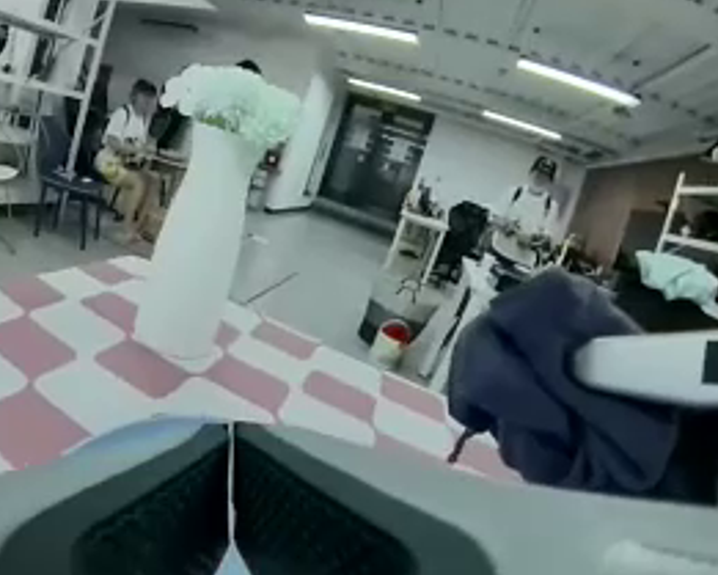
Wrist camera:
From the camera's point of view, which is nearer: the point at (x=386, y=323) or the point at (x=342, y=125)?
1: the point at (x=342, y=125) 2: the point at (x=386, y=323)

2

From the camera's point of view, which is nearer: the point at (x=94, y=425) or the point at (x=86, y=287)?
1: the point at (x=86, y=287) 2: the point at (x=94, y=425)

2

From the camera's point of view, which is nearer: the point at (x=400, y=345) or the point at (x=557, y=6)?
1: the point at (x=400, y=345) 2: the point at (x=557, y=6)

1

